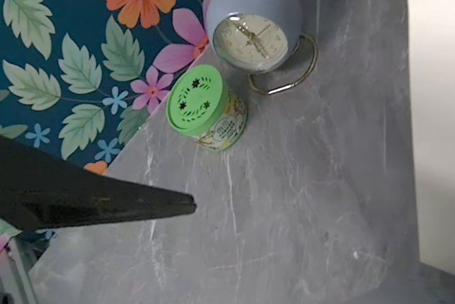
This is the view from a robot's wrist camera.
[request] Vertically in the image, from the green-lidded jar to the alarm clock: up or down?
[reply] up
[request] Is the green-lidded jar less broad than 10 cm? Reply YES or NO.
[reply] YES
